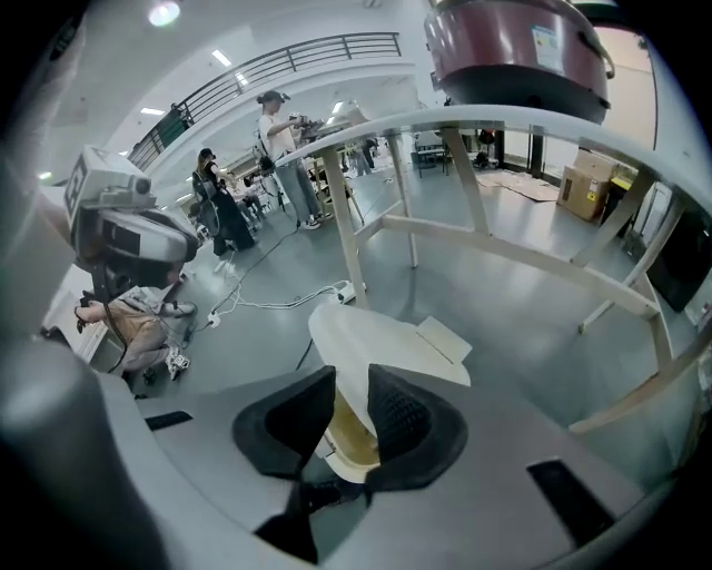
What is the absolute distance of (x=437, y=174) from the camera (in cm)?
261.8

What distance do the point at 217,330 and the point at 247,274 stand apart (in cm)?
70.6

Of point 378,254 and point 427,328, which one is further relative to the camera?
point 378,254

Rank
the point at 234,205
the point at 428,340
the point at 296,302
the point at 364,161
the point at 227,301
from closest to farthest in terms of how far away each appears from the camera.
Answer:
the point at 428,340 < the point at 296,302 < the point at 227,301 < the point at 234,205 < the point at 364,161

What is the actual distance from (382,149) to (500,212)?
196.88 inches

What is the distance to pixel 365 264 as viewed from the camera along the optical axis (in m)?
1.181

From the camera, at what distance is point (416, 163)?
146.45 inches

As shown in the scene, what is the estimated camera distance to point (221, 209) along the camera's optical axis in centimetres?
189.3

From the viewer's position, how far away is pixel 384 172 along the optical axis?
375.8 cm

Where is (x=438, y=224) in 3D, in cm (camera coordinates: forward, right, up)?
(49.1, 27.0, 18.8)

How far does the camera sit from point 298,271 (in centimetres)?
138.3

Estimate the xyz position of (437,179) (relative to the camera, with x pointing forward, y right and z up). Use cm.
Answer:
(236.7, 137.7, 170.6)

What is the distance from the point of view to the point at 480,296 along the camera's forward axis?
755 mm

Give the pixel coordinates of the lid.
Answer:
(383, 338)

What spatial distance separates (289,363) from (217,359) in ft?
2.065

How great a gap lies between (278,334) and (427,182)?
292.5cm

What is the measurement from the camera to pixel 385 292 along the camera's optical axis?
3.131ft

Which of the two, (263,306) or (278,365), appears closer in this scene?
(278,365)
